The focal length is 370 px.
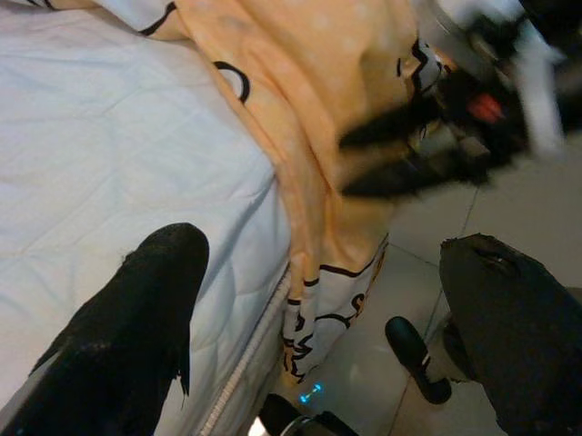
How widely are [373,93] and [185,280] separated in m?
0.245

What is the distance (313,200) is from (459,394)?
26.77 inches

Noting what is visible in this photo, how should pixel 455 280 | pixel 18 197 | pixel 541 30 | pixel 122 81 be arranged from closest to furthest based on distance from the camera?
pixel 455 280 < pixel 541 30 < pixel 18 197 < pixel 122 81

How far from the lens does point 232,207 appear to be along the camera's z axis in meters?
0.264

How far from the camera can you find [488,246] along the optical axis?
0.086 meters

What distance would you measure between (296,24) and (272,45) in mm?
24

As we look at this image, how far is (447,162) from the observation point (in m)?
0.209

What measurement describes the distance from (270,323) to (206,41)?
0.787 ft

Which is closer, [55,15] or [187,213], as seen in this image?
[187,213]

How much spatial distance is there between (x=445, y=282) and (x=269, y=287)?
21.4 cm

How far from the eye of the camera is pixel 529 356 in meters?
0.067

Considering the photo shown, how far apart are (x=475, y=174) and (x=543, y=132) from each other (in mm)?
42

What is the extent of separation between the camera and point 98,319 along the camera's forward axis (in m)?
0.062

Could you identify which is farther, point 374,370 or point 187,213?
point 374,370

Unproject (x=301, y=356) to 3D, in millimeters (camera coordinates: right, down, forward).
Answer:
(8, 147, 404)

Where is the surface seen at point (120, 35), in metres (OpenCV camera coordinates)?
(-0.149, -0.159, 0.319)

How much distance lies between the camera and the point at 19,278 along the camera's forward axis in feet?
0.770

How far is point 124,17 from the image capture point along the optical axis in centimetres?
31.6

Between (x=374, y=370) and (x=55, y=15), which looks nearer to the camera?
(x=55, y=15)

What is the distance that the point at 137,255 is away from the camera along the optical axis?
0.083 m

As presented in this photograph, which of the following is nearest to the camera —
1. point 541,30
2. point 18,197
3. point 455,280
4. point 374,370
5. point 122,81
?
point 455,280

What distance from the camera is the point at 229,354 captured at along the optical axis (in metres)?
0.273

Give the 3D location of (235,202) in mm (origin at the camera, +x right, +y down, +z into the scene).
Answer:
(-41, -13, 265)
